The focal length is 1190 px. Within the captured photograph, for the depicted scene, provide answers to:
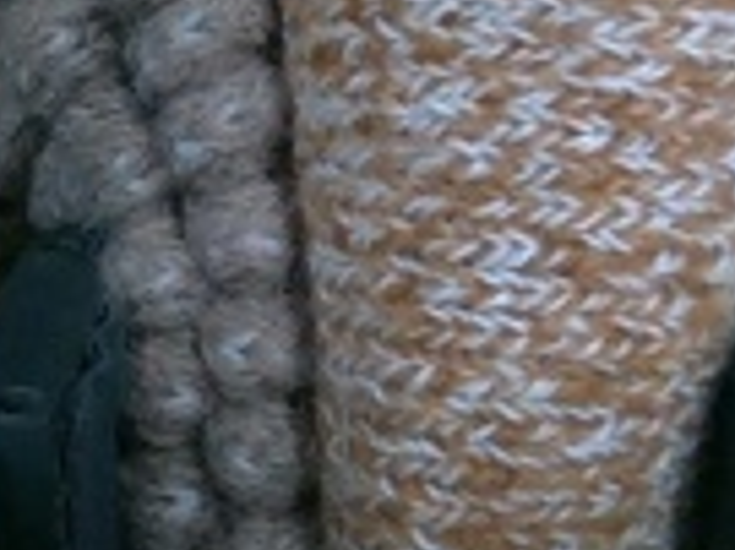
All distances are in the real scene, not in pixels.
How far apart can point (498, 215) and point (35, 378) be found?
3.3 cm

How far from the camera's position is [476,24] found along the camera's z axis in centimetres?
8.0

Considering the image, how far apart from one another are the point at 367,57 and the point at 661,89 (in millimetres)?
20

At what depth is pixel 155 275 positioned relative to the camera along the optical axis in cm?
9.1

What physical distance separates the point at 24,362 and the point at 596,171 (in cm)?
4.1

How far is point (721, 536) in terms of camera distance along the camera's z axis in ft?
0.286

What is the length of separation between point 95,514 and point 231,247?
0.022 m

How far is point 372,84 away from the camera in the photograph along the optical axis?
0.083m

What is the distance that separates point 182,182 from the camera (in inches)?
3.68

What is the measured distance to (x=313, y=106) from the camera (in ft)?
0.286

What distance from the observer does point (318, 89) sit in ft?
0.284

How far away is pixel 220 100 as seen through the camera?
0.302 ft

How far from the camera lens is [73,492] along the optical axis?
3.04 inches

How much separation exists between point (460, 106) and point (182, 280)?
0.026 meters

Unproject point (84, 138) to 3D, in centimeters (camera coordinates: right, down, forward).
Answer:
(-2.3, -1.1, 9.5)

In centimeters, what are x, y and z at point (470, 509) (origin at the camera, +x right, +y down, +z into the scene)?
(0.7, 1.6, 8.4)

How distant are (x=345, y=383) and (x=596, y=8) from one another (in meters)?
0.032

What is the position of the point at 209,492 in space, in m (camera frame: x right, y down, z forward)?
(-0.013, 0.017, 0.093)
